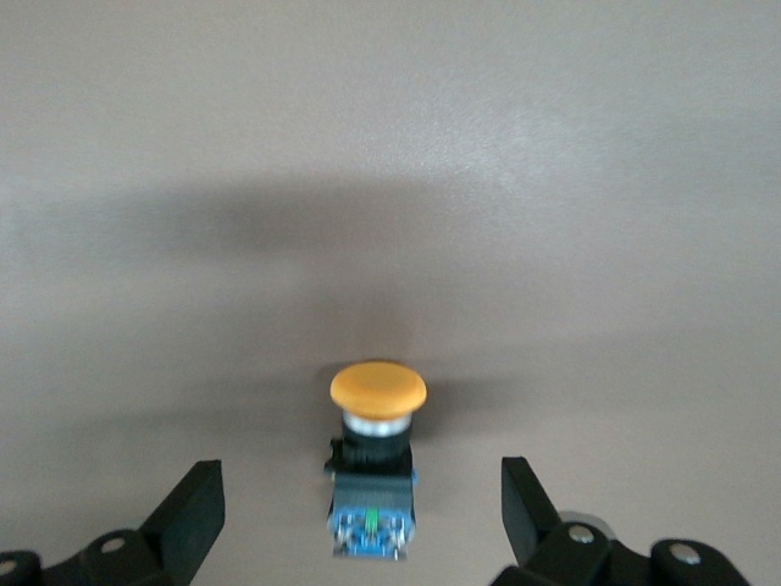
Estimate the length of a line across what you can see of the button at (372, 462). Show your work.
Actual size ≈ 8.5 cm
Edge pixels: (365, 557), (381, 361)
Apparent size = √((381 - 365)² + (557 - 361)²) = 197 px
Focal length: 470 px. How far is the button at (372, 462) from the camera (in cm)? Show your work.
Distance from the camera = focal length · actual size / apparent size = 470 · 8.5 / 197 = 20.3 cm
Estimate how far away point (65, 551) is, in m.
0.236
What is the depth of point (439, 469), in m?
0.229
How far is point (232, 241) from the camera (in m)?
0.203
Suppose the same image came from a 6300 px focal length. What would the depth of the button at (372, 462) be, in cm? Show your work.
Distance from the camera = focal length · actual size / apparent size = 6300 · 8.5 / 197 = 271.8 cm
